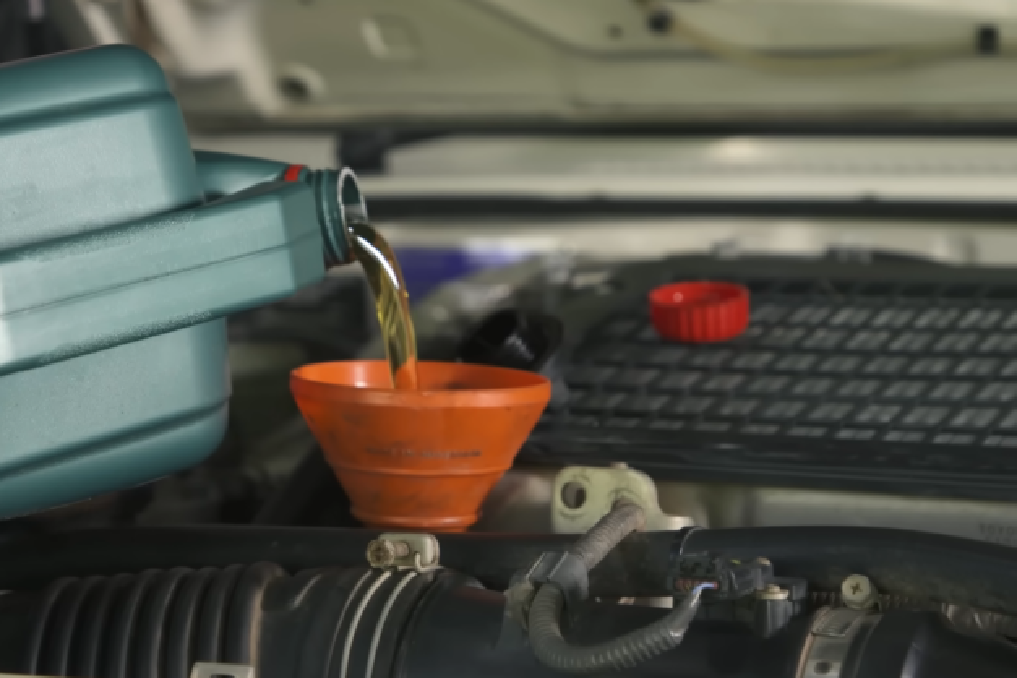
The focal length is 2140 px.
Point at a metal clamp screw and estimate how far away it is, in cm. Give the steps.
Location: (403, 550)
Edges: (364, 553), (438, 550)
Size in the image = √((438 - 364)² + (553 - 550)²) = 74 px
Real size ≈ 3.3 cm
Depth = focal length × real size / size in the image = 2140 × 3.3 / 74 = 95.4 cm
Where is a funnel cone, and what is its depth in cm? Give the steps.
Location: (417, 437)
Edges: (313, 433), (524, 437)
Size in the image = √((524 - 313)² + (437 - 433)²) = 211 px
Real size ≈ 9.8 cm
Depth = focal length × real size / size in the image = 2140 × 9.8 / 211 = 99.4 cm
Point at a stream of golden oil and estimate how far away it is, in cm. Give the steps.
Location: (388, 302)
Edges: (365, 224), (412, 388)
Size in the image = √((412 - 365)² + (388 - 224)²) = 171 px
Real size ≈ 8.0 cm
Depth = focal length × real size / size in the image = 2140 × 8.0 / 171 = 100.1 cm
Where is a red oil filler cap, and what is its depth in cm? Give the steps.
Location: (699, 310)
Edges: (649, 312), (748, 310)
Size in the image = √((748 - 649)² + (312 - 310)²) = 99 px
Real size ≈ 5.5 cm
Depth = focal length × real size / size in the image = 2140 × 5.5 / 99 = 118.9 cm
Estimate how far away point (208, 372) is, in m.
0.903
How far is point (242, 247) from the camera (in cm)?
87.7
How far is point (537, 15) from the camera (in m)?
1.523
